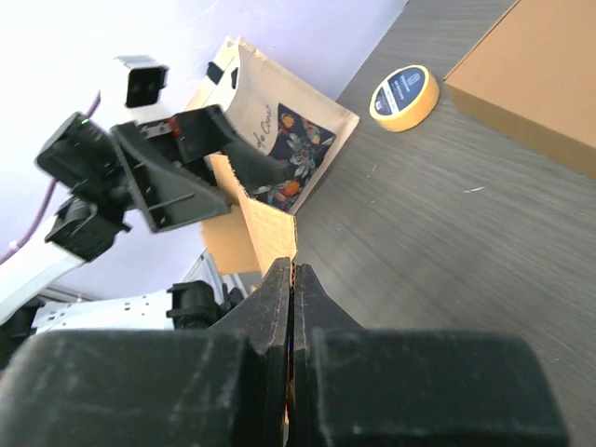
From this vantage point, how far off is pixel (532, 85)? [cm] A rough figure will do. About 39 centimetres
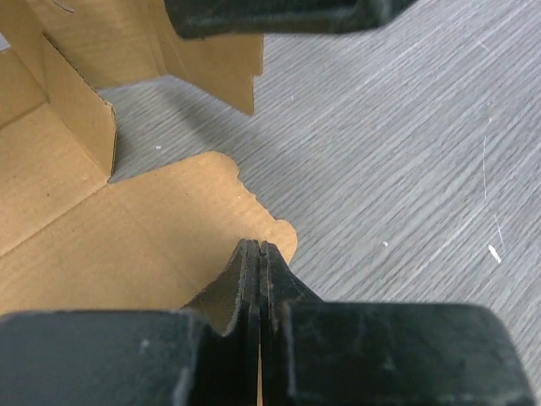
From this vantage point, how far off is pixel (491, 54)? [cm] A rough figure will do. About 21 centimetres
